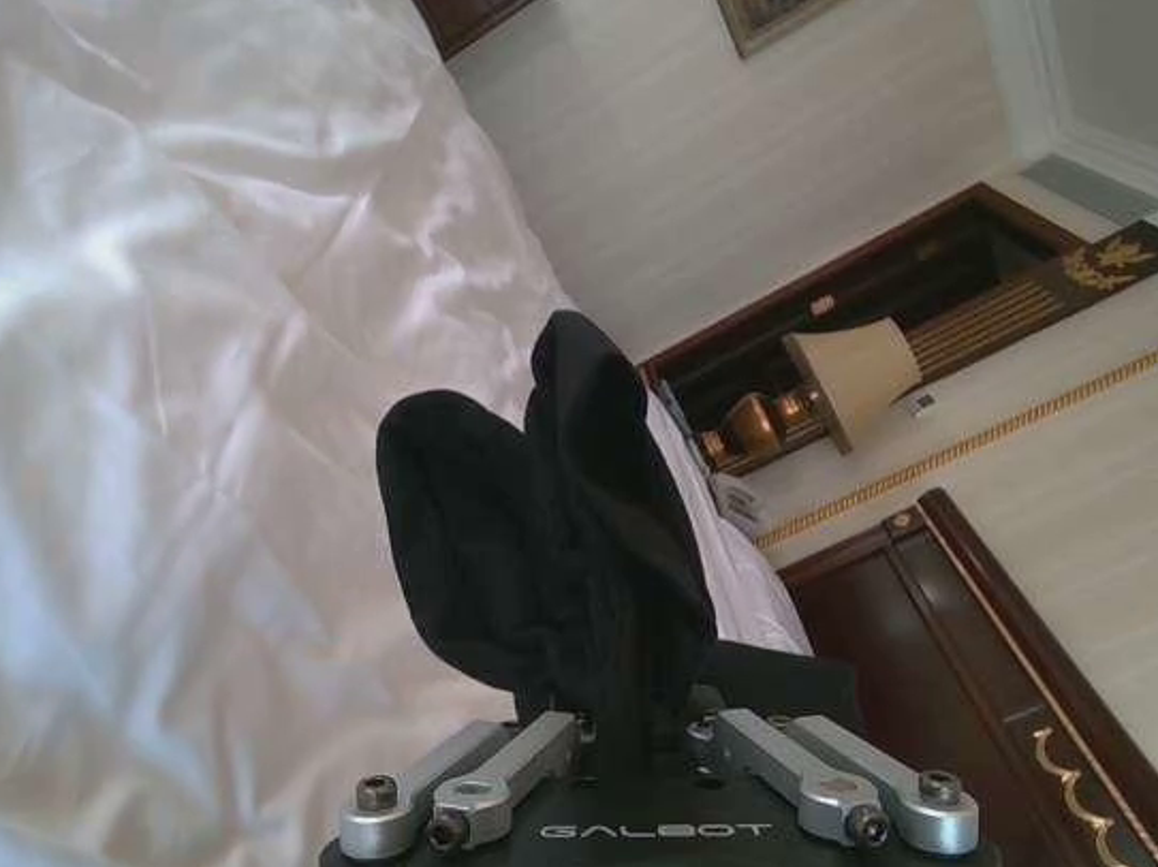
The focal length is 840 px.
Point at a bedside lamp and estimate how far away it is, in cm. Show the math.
Position in the image: (859, 370)
Edge pixels: (815, 395), (911, 348)
Size in the image = √((911 − 815)² + (395 − 348)²) = 107 px
Actual size ≈ 32.2 cm
Distance = focal length × actual size / size in the image = 840 × 32.2 / 107 = 252.8 cm
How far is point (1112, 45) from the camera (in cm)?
288.8
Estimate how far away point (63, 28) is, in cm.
43.2
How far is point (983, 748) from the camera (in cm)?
185.6
